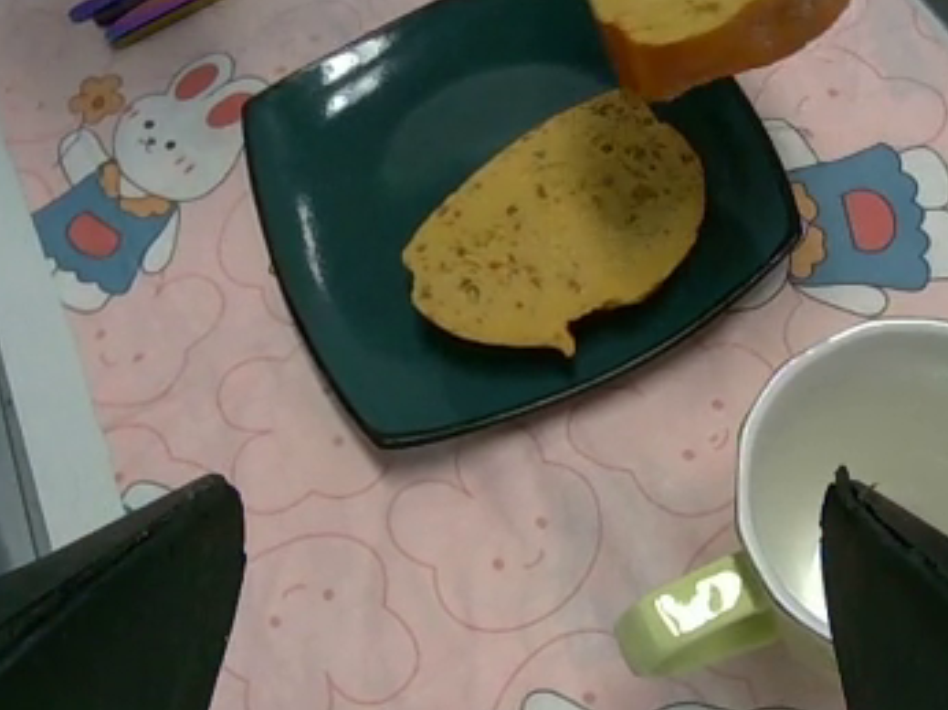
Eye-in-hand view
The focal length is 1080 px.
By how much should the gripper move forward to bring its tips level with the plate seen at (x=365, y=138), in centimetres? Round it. 26 centimetres.
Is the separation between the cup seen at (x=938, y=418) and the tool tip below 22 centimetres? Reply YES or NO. YES.
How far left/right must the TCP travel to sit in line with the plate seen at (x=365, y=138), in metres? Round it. Left 0.08 metres.
